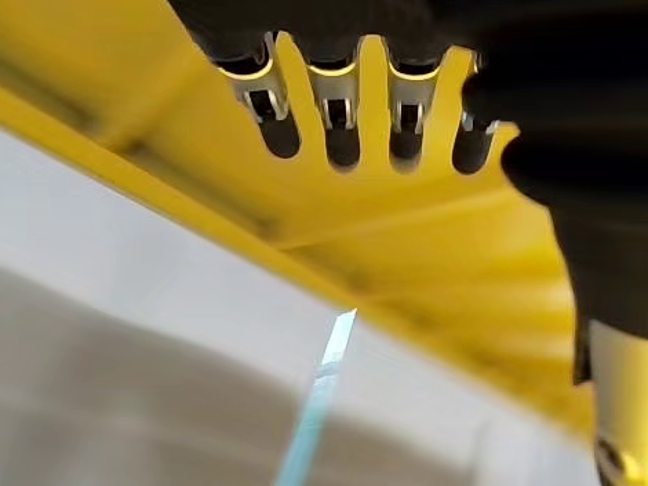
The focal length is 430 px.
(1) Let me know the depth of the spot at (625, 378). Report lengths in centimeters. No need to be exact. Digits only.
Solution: 8
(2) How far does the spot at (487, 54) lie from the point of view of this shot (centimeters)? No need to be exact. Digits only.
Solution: 6
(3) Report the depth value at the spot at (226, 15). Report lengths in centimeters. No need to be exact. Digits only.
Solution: 8
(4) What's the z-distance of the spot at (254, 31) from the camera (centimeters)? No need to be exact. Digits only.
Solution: 8
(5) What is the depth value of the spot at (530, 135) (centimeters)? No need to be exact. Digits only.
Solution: 6
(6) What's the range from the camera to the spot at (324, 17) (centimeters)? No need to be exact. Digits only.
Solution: 7
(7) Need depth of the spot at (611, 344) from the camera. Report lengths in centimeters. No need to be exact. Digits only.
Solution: 8
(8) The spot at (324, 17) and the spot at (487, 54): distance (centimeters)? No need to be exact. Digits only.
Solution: 3
